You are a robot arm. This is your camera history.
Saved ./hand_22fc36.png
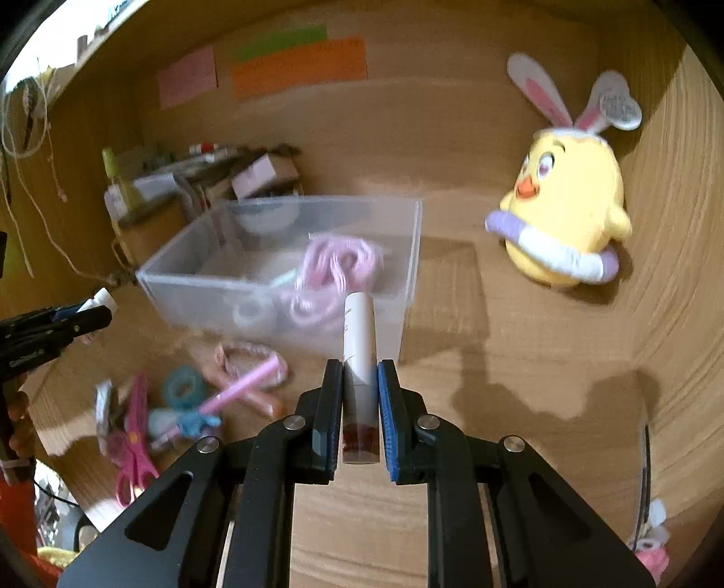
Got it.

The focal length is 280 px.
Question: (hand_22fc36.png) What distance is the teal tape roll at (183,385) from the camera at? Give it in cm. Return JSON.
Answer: {"answer_cm": 19.8}

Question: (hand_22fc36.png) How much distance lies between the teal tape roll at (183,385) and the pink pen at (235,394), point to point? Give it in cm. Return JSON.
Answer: {"answer_cm": 7.9}

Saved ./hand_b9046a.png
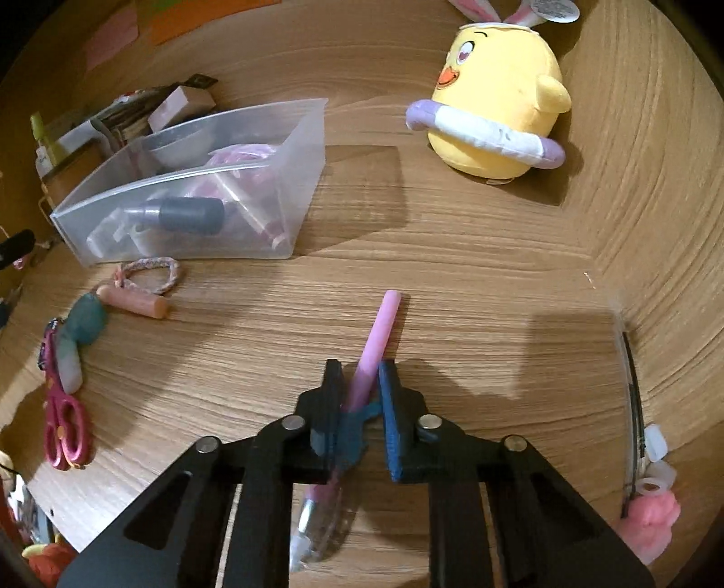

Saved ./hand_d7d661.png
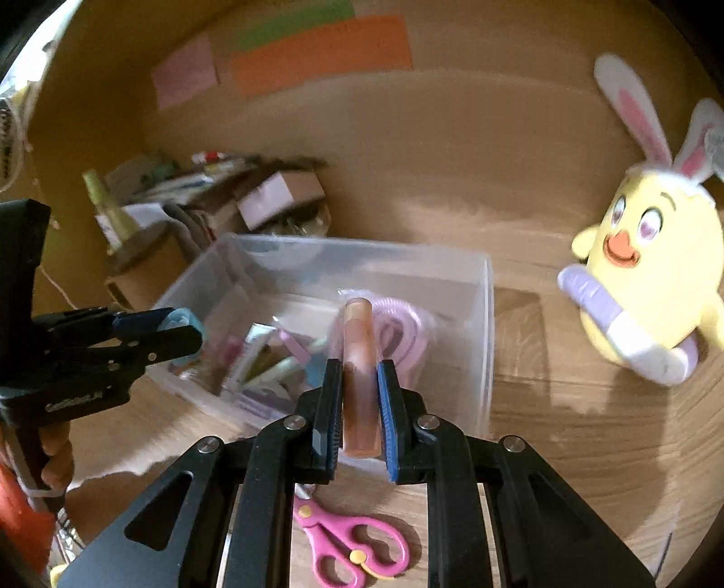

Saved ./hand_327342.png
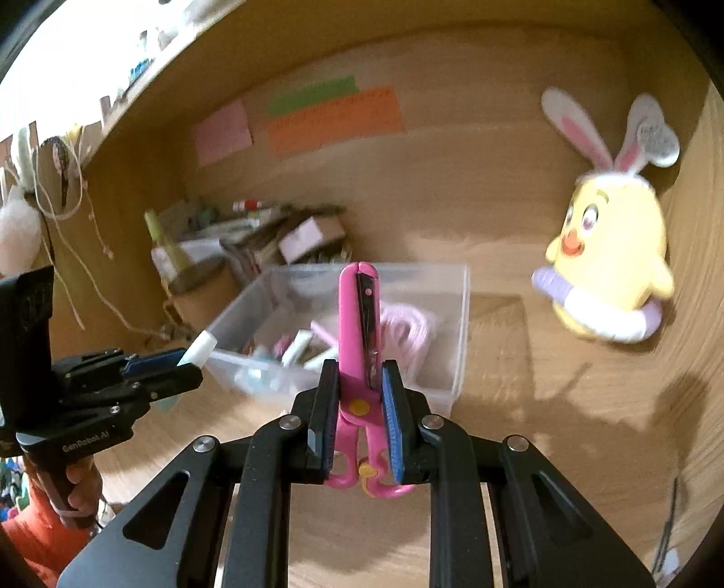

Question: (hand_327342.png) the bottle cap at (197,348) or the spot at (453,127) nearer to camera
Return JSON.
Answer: {"answer": "bottle cap at (197,348)"}

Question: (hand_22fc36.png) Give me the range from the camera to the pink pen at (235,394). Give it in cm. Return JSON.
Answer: {"answer_cm": 16.2}

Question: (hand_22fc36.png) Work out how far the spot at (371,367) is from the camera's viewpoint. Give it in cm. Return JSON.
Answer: {"answer_cm": 11.3}

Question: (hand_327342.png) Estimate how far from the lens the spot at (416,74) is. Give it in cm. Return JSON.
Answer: {"answer_cm": 25.0}

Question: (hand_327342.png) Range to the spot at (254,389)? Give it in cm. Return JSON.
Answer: {"answer_cm": 27.0}

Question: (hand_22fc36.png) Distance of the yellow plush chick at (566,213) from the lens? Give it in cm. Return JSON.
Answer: {"answer_cm": 19.1}

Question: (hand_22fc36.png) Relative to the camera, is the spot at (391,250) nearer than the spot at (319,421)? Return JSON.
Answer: {"answer": false}

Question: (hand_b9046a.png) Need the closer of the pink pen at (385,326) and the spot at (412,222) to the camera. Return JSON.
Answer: {"answer": "pink pen at (385,326)"}

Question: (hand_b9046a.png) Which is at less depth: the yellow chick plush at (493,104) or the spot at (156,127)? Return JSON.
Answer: {"answer": "yellow chick plush at (493,104)"}

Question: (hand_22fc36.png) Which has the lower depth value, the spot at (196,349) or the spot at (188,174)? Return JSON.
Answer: {"answer": "spot at (196,349)"}

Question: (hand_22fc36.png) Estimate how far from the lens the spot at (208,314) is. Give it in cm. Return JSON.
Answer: {"answer_cm": 23.0}

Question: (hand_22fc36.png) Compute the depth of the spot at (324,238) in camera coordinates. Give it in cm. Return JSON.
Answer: {"answer_cm": 29.8}

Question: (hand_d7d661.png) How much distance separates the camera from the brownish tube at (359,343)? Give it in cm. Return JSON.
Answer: {"answer_cm": 13.5}

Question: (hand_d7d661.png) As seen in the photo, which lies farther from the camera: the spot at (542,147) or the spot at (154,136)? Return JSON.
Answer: {"answer": "spot at (154,136)"}

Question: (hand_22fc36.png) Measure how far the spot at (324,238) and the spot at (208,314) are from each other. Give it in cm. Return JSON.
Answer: {"answer_cm": 14.6}

